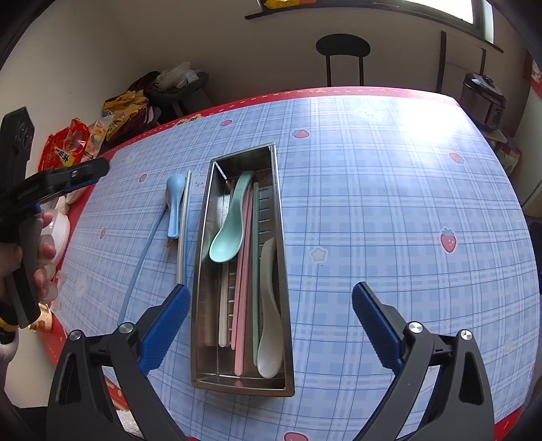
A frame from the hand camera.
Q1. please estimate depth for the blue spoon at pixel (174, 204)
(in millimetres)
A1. 301 mm

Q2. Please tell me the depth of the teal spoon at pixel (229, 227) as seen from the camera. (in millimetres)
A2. 249 mm

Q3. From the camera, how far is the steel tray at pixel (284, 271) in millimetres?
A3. 179 mm

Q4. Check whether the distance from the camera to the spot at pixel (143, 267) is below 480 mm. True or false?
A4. True

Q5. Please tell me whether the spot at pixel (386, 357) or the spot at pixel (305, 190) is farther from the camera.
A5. The spot at pixel (305, 190)

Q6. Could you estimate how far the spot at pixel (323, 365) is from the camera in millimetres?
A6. 163 mm

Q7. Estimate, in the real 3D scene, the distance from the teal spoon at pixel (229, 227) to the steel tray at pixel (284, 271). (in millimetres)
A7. 100 mm

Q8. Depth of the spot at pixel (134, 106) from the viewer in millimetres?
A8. 721 mm

